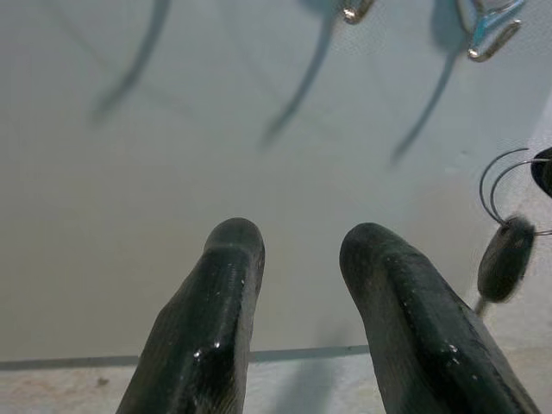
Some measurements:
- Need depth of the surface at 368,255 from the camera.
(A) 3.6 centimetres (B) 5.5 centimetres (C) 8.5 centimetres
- C
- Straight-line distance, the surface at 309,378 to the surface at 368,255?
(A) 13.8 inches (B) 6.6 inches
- B
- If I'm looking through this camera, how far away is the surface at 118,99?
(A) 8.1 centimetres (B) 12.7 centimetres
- B
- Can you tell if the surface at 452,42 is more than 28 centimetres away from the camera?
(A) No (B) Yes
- A
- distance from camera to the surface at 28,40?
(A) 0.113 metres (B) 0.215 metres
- A
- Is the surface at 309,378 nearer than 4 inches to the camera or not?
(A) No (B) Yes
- A
